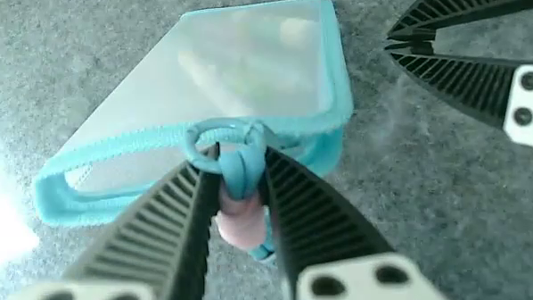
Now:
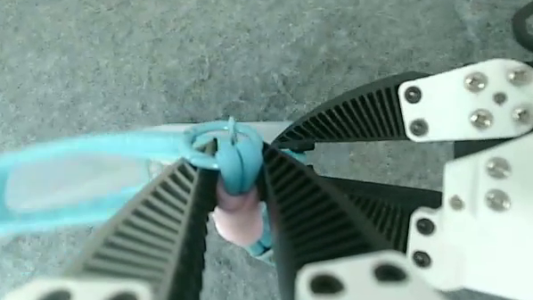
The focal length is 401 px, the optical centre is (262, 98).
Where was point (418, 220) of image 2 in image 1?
moved
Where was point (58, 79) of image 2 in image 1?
out of view
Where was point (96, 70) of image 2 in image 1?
out of view
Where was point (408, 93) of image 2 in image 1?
moved
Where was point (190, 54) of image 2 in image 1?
out of view
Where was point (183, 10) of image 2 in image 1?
out of view
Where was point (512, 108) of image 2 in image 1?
out of view
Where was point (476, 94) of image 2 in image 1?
out of view
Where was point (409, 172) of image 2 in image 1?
hidden
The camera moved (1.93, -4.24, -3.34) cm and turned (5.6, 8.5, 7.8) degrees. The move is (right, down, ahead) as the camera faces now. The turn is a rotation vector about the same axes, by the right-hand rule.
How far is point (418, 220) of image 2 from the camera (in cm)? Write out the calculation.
In image 1: it moved, so can't triangulate
Estimated depth ≈ 12.4 cm
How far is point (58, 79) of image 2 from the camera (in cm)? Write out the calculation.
In image 1: out of view, so can't triangulate
Estimated depth ≈ 38.2 cm
